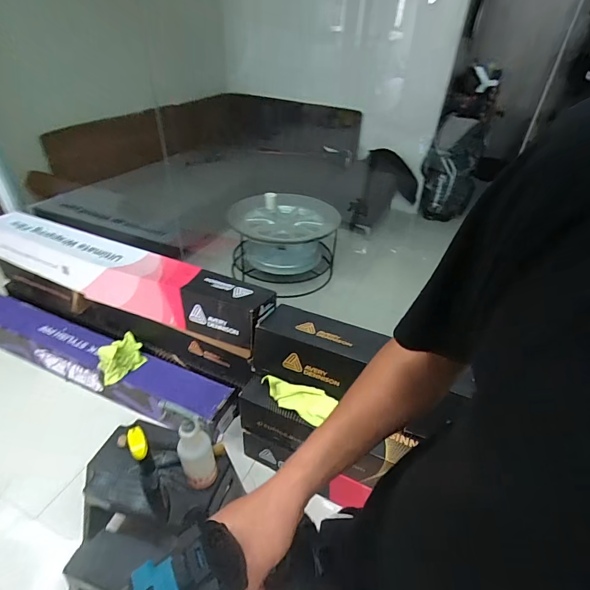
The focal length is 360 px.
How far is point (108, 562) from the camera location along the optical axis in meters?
1.015

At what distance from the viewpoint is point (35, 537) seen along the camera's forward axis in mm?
1260

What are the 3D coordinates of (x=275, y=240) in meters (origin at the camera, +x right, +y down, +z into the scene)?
(-0.120, -0.325, 2.205)

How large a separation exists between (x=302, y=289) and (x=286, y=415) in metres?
1.325

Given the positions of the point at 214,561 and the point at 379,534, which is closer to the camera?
the point at 214,561

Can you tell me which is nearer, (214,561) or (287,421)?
(214,561)

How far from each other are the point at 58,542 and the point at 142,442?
0.882 meters

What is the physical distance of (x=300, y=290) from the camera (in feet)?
8.163

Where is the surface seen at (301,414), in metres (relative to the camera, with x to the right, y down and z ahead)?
(0.021, 0.409, 1.220)

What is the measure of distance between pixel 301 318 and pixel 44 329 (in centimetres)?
133.6

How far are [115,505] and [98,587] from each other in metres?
0.244

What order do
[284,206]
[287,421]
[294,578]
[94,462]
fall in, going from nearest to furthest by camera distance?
[294,578]
[94,462]
[287,421]
[284,206]

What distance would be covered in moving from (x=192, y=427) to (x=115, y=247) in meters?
1.143

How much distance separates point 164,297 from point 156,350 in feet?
1.266

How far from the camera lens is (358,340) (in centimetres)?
128.3

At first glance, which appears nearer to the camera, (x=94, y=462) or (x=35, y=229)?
(x=94, y=462)

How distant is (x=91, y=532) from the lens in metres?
1.039

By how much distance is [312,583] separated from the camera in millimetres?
408

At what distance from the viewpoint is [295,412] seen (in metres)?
1.230

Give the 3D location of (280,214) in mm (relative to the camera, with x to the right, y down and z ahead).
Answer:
(-101, -560, 2567)

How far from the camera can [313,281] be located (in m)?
2.487

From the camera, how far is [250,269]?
2372 millimetres

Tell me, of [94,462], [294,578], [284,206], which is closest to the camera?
[294,578]
